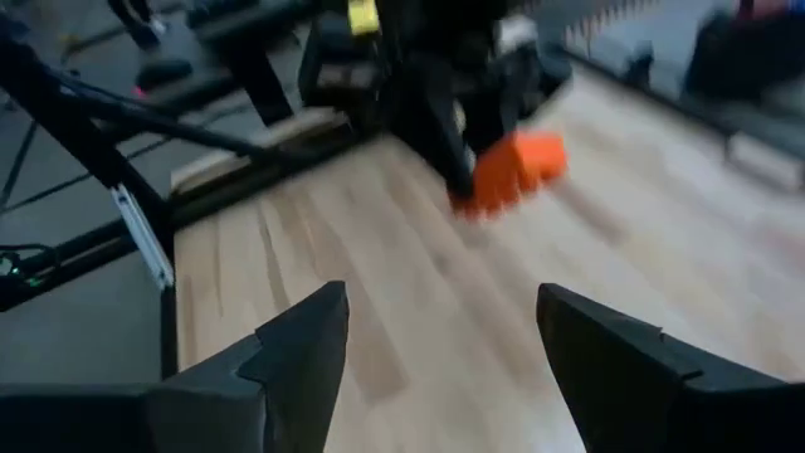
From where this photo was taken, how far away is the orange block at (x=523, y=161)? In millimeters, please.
203 millimeters
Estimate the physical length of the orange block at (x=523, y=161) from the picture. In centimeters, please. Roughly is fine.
7 centimeters
